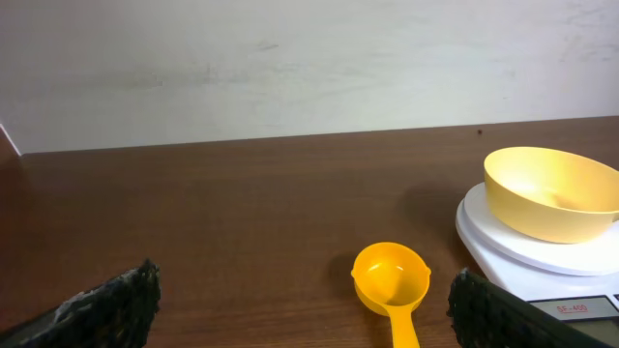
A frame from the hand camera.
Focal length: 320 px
Give the straight-line distance between the pale yellow bowl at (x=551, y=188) and the tool tip.
1: 74.7 cm
2: 36.3 cm
3: 17.6 cm
Answer:
2
Which direction and how far sideways to align the fingertips with the scale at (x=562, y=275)?
1: 21.9 cm right
2: 21.9 cm left
Answer:
1
How far in the gripper's pointing direction does the bright yellow scoop at (x=390, y=269) lie beyond the fingertips?
1: 7.0 cm
2: 15.4 cm
Answer:
2
Tell me whether the bright yellow scoop at (x=390, y=269) sits left of the fingers.
1: Yes
2: No
Answer:
2
